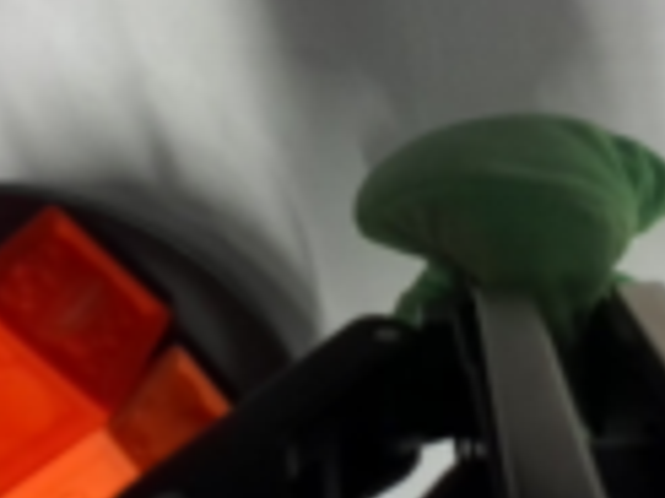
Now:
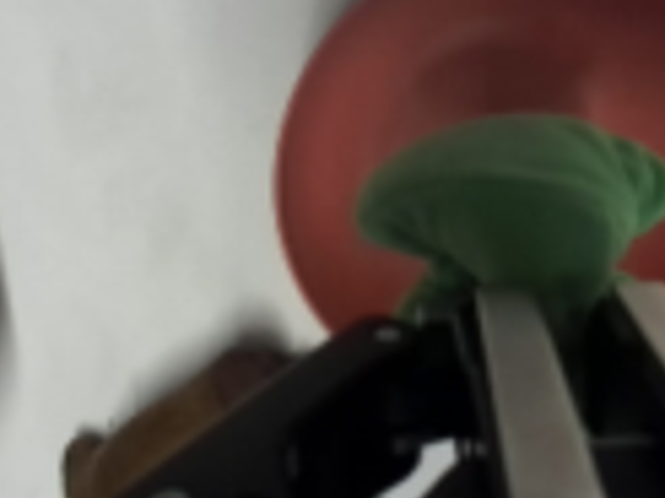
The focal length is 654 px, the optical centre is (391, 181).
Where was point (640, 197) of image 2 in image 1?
on the gripper
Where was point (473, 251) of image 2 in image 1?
moved
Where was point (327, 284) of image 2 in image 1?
out of view
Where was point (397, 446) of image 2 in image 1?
on the gripper
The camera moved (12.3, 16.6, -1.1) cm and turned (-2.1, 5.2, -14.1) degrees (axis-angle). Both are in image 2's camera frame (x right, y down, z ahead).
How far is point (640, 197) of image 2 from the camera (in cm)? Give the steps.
Same point in image 1: it moves with the camera, so can't triangulate
Depth ~ 14.1 cm
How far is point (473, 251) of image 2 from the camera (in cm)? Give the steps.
Same point in image 1: it moved, so can't triangulate
Depth ~ 12.8 cm
